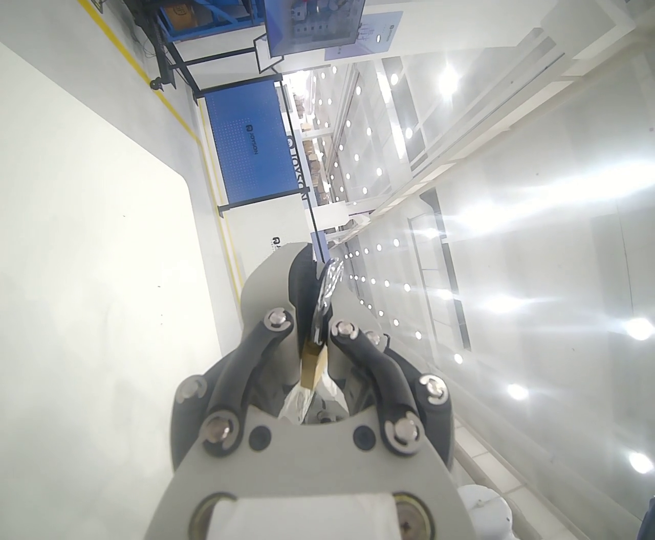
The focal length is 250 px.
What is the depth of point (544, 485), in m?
3.797
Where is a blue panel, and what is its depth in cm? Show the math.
Pixel: (250, 148)
Endpoints: (239, 86), (263, 196)
Apparent size = sqrt((263 - 239)^2 + (196 - 86)^2) = 113 px
Physical size: about 154.2 cm
Depth = focal length * physical size / apparent size = 250 * 154.2 / 113 = 341.2 cm
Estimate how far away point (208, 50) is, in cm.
259.7
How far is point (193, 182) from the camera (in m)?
2.556
